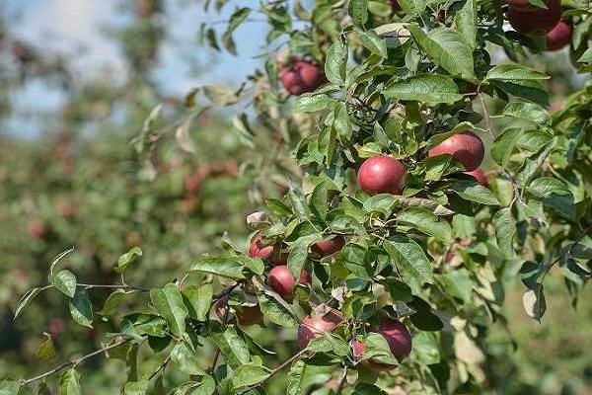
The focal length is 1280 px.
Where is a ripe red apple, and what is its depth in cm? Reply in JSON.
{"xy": [394, 342], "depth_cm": 169.3}
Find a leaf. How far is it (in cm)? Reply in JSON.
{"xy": [425, 89], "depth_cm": 164.0}
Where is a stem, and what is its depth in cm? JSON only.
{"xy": [75, 361], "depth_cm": 170.4}
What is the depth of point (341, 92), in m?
1.729
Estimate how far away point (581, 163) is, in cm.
210.5
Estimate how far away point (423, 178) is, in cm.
168.7
